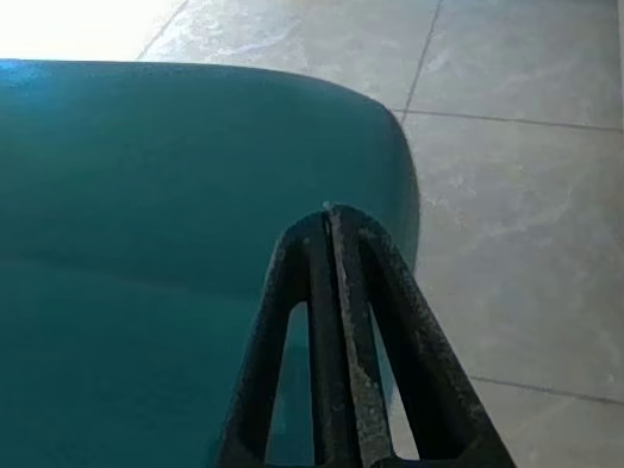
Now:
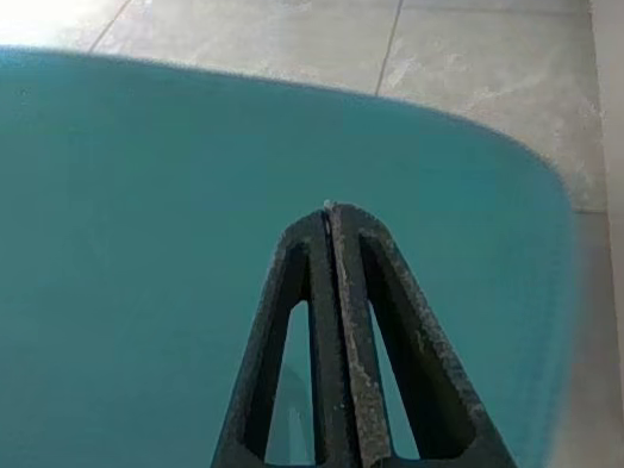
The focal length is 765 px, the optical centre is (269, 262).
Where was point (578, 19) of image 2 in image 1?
[609, 134]
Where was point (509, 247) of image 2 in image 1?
out of view
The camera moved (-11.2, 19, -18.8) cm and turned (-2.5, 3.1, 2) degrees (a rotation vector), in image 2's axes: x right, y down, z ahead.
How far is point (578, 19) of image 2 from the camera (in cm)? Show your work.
In image 1: (609, 134)
Lens distortion: small
With the camera's turn undone = (609, 134) rotated by (2.5, -3.1, -2) degrees = (558, 92)
Parallax in y = 92 - 19 = 73 px
Pixels from centre = 92 - 262 = -170 px
Depth = (focal length · move down - pixels from centre · move ahead) / parallax = (765 · 19 - (-170) · (-18.8)) / 73 = (14535 - 3196) / 73 = 11339 / 73 = 155.3 cm
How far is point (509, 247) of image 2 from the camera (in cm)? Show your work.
In image 1: out of view, so can't triangulate
Estimated depth ≈ 25.9 cm
